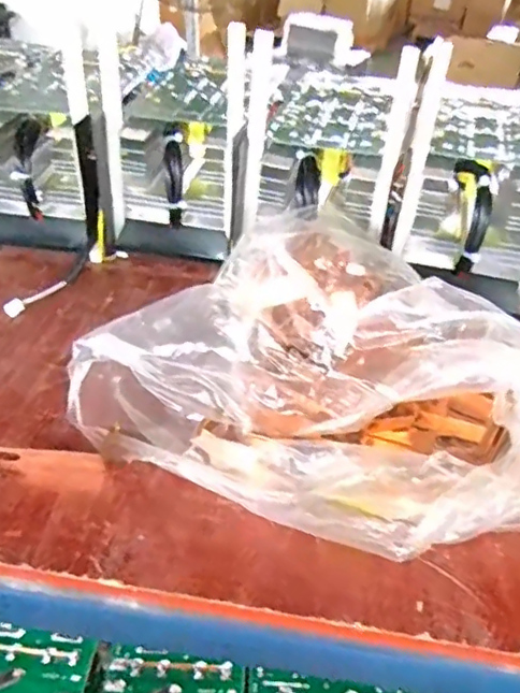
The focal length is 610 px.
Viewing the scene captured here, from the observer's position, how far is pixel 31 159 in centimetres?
56.4

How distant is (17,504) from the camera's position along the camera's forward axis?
380 millimetres

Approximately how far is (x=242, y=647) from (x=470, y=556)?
0.145m

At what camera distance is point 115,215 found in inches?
22.94

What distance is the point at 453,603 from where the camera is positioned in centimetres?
33.6

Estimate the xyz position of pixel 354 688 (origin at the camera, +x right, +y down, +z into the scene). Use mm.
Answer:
(86, 311, 551)

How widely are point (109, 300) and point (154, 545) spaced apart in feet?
0.874

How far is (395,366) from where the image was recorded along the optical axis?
1.126ft

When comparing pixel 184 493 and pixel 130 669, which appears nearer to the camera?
pixel 184 493

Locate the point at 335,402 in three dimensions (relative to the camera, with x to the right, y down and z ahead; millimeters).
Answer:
(49, 36, 396)

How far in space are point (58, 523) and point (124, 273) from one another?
0.955ft

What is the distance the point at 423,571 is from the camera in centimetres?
35.3

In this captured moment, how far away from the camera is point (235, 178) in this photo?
0.514m

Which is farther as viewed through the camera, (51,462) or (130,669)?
(130,669)

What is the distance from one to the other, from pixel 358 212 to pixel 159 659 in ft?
1.473

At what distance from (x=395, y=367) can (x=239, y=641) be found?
0.179 metres

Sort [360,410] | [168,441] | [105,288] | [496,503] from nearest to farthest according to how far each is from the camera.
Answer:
[496,503] → [360,410] → [168,441] → [105,288]

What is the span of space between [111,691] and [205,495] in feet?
0.928

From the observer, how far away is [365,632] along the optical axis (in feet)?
1.068

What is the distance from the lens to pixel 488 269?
52.5 cm

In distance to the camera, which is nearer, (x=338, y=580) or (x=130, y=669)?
(x=338, y=580)

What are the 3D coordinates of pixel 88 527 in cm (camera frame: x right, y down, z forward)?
(-10.4, 11.0, 36.8)

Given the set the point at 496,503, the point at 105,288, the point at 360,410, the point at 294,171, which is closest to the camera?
the point at 496,503
